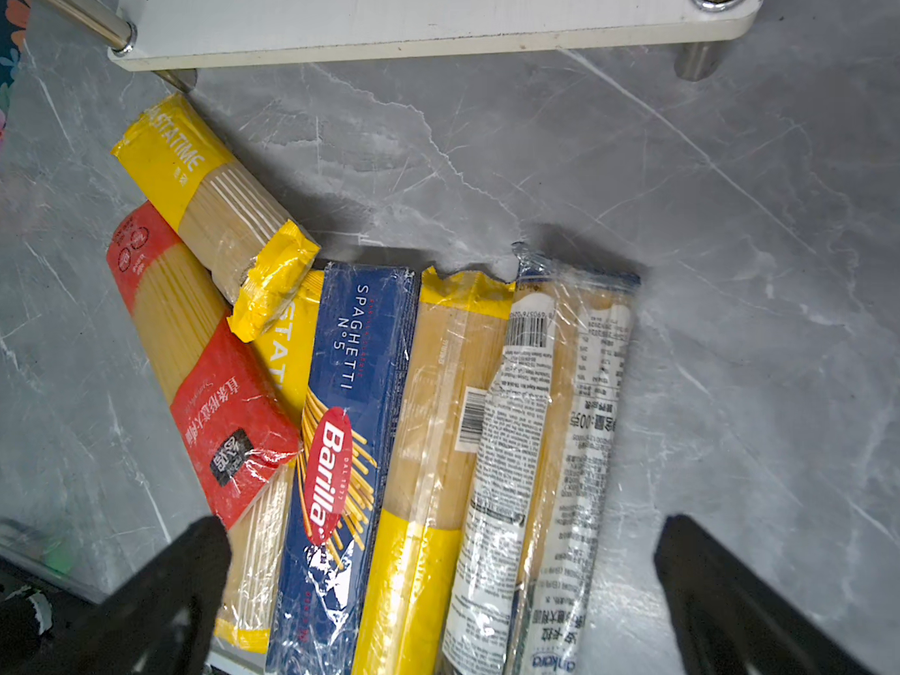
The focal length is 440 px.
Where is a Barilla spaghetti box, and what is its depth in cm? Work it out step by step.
Pixel: (366, 323)
Opposite edges: (295, 470), (385, 484)
Apparent span = √((385 − 295)² + (484 − 470)²) = 91 px
Real span ≈ 6.5 cm
Distance = focal length × real span ÷ apparent span = 440 × 6.5 ÷ 91 = 31.4 cm
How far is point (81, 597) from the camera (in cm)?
40.8
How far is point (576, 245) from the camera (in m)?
0.30
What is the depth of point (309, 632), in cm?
28.5
